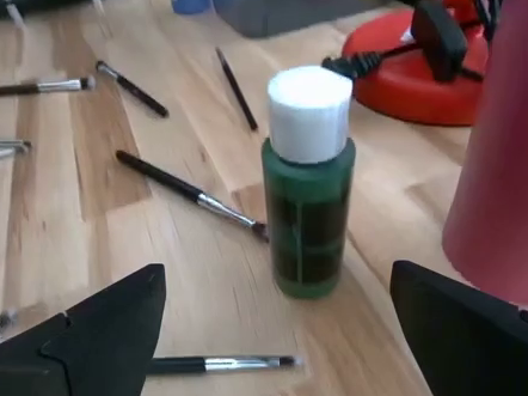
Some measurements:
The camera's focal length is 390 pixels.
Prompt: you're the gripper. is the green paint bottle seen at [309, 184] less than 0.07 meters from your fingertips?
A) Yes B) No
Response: A)

